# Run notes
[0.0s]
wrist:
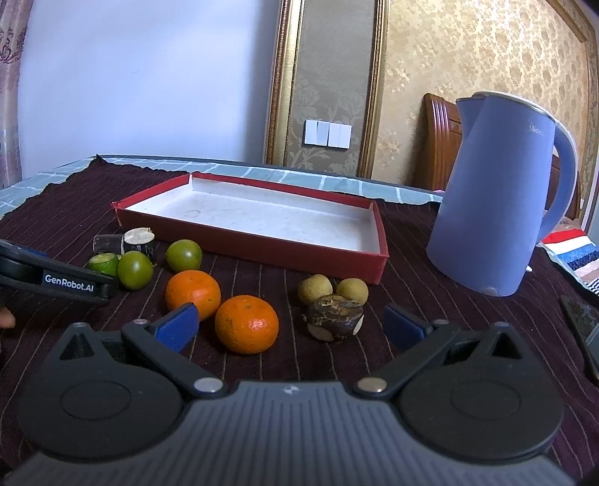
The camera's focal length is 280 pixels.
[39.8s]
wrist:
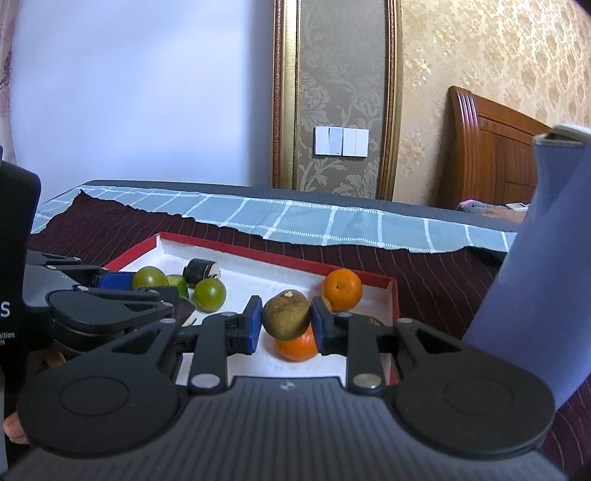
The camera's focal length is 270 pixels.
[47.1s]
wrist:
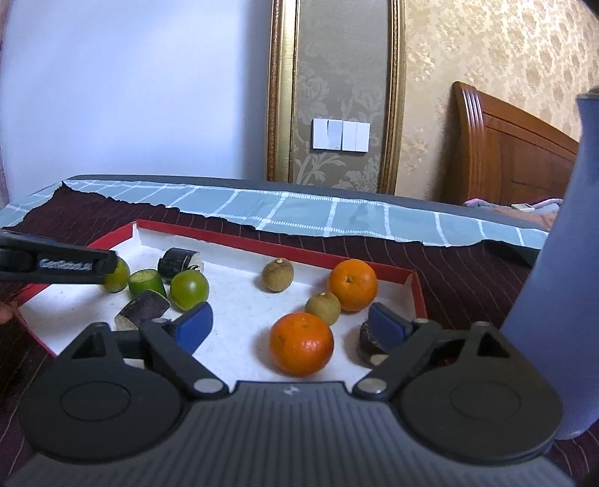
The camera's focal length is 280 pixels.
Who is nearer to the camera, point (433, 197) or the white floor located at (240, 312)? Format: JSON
{"value": "white floor located at (240, 312)"}

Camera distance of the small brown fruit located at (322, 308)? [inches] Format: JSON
{"value_in": 7.8}

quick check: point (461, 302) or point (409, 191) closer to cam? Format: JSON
{"value": "point (461, 302)"}

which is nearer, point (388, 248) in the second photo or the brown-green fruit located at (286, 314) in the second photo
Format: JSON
{"value": "brown-green fruit located at (286, 314) in the second photo"}

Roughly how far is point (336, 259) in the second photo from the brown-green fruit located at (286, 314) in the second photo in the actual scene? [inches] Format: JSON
{"value_in": 10.0}

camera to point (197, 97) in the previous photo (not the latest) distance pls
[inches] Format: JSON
{"value_in": 32.5}

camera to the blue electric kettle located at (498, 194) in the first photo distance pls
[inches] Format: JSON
{"value_in": 9.3}

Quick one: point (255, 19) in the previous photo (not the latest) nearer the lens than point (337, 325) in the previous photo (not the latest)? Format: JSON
{"value": false}

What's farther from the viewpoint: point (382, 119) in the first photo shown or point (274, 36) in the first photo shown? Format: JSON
{"value": "point (382, 119) in the first photo shown"}

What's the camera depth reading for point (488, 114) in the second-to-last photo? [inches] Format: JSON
{"value_in": 30.2}

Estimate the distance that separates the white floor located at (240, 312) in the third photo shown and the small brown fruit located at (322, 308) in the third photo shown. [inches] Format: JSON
{"value_in": 2.8}

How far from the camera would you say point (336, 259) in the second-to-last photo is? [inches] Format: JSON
{"value_in": 14.7}

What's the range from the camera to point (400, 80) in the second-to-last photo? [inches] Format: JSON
{"value_in": 28.8}

